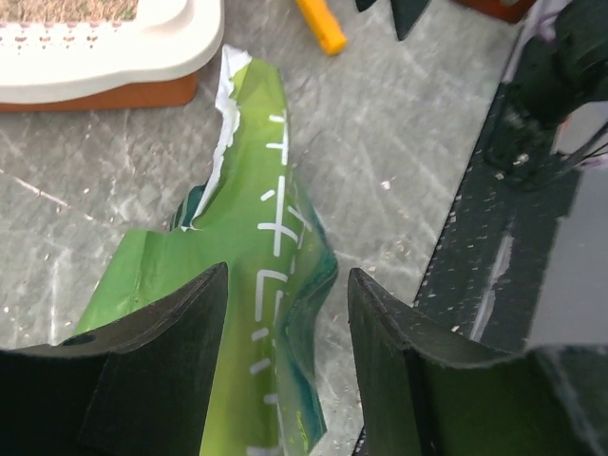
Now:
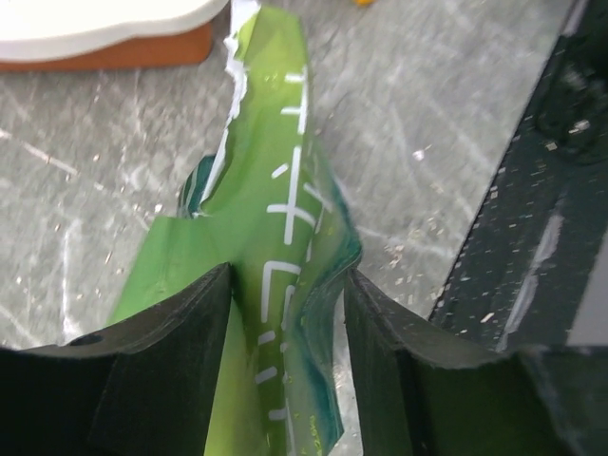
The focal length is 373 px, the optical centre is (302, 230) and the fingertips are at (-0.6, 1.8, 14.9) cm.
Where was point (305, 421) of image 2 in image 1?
[292, 415]
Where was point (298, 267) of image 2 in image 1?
[286, 276]
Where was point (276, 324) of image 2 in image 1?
[269, 322]
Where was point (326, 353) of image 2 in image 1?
[308, 364]
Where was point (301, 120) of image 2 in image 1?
[284, 153]
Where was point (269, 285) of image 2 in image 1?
[262, 290]
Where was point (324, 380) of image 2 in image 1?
[308, 383]
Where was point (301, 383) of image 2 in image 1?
[288, 381]
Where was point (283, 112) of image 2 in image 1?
[268, 146]
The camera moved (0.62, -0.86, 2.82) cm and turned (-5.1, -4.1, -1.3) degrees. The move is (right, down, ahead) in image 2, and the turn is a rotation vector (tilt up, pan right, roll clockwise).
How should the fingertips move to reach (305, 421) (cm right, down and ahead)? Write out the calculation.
In image 1: (292, 415)
Lens distortion: small
Without the rotation = (292, 415) rotated by (5.1, 4.1, 1.3) degrees = (315, 375)
Parallax in y = 375 − 421 = -46 px
Pixels from centre = 375 − 230 = 145 px
Depth = (focal length × move down − pixels from centre × move ahead) ÷ parallax = (373 × (-0.86) − 145 × 2.82) ÷ (-46) = (-320.78 − 408.9) ÷ (-46) = -729.68 ÷ (-46) = 15.9 cm
Right of the camera = (x − centre x) × depth ÷ focal length = (305 − 302) × 15.9 ÷ 373 = 0.1 cm
Down from the camera = (y − centre y) × depth ÷ focal length = (421 − 230) × 15.9 ÷ 373 = 8.1 cm
Offset = (right, down, depth) − fingertips = (0.1, 8.1, 15.9) − (-0.6, 1.8, 14.9) = (0.7, 6.3, 1.0) cm
Between the fingers? no
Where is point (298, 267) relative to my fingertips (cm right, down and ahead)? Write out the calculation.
In image 1: (286, 276)
Lens distortion: small
Without the rotation = (286, 276) rotated by (5.1, 4.1, 1.3) degrees = (312, 242)
Parallax in y = 242 − 267 = -25 px
Pixels from centre = 242 − 230 = 12 px
Depth = (focal length × move down − pixels from centre × move ahead) ÷ parallax = (373 × (-0.86) − 12 × 2.82) ÷ (-25) = (-320.78 − 33.84) ÷ (-25) = -354.62 ÷ (-25) = 14.2 cm
Right of the camera = (x − centre x) × depth ÷ focal length = (298 − 302) × 14.2 ÷ 373 = -0.2 cm
Down from the camera = (y − centre y) × depth ÷ focal length = (267 − 230) × 14.2 ÷ 373 = 1.4 cm
Offset = (right, down, depth) − fingertips = (-0.2, 1.4, 14.2) − (-0.6, 1.8, 14.9) = (0.4, -0.4, -0.7) cm
Between the fingers? yes
